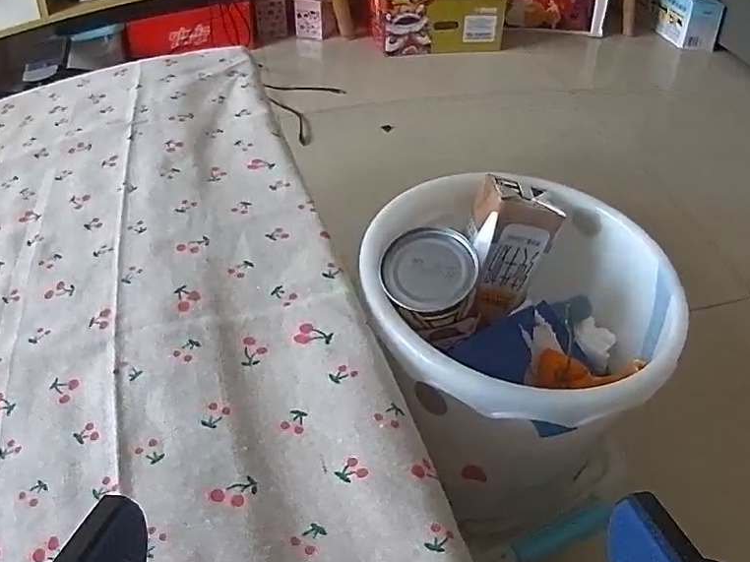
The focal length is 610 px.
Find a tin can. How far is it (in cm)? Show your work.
Position in the image: (432, 265)
Opposite edges: (382, 285), (475, 285)
Apparent size = 475 - 382 = 93 px
Physical size ≈ 4.7 cm
Depth = focal length · physical size / apparent size = 610 · 4.7 / 93 = 30.8 cm
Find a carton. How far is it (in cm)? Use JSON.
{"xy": [514, 229], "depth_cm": 35.9}
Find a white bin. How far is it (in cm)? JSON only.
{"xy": [509, 447], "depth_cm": 31.2}
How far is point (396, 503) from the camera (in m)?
0.225
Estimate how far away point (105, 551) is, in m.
0.090
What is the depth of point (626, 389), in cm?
27.2
